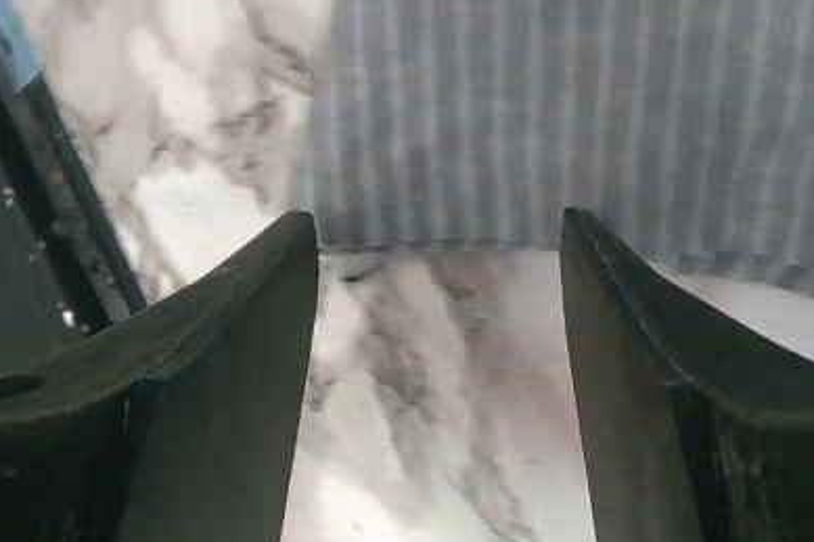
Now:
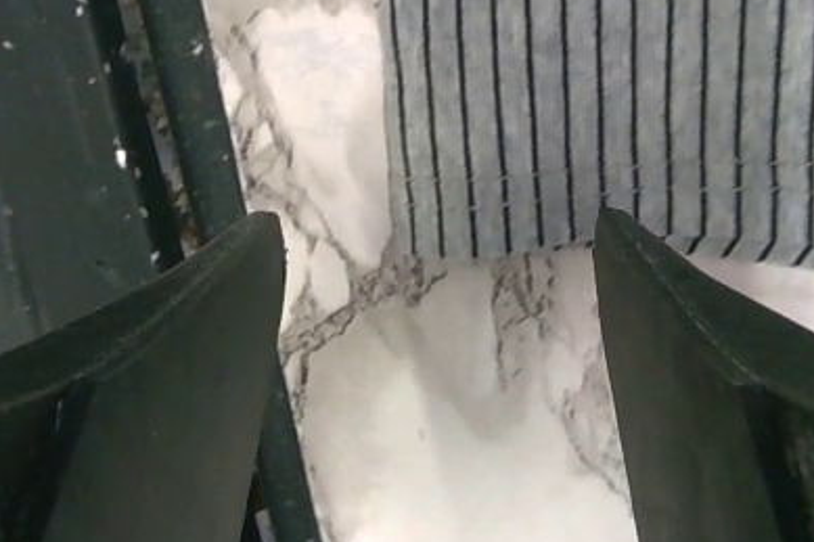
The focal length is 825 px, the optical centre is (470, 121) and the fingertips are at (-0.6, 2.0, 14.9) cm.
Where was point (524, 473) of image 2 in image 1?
out of view
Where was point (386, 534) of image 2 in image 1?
out of view
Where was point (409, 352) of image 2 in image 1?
[325, 452]
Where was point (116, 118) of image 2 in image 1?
[57, 285]
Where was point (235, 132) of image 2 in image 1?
[142, 283]
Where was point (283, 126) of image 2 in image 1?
[178, 271]
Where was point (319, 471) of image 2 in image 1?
out of view
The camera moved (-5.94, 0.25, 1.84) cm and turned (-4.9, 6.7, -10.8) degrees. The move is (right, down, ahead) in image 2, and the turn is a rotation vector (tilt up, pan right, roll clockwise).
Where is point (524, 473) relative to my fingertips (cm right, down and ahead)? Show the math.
In image 1: out of view, so can't triangulate
Depth ≈ 18.9 cm
Right of the camera = (x - centre x) × depth / focal length = (524 - 470) × 18.9 / 825 = 1.2 cm
Down from the camera = (y - centre y) × depth / focal length = (473 - 121) × 18.9 / 825 = 8.1 cm
From the fingertips = (right, down, depth) - fingertips = (1.2, 8.1, 18.9) - (-0.6, 2.0, 14.9) = (1.8, 6.1, 4.0) cm
Between the fingers? no
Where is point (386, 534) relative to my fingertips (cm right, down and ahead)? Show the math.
In image 1: out of view, so can't triangulate
Depth ≈ 20.8 cm
Right of the camera = (x - centre x) × depth / focal length = (386 - 470) × 20.8 / 825 = -2.1 cm
Down from the camera = (y - centre y) × depth / focal length = (534 - 121) × 20.8 / 825 = 10.4 cm
From the fingertips = (right, down, depth) - fingertips = (-2.1, 10.4, 20.8) - (-0.6, 2.0, 14.9) = (-1.5, 8.4, 5.9) cm
Between the fingers? no
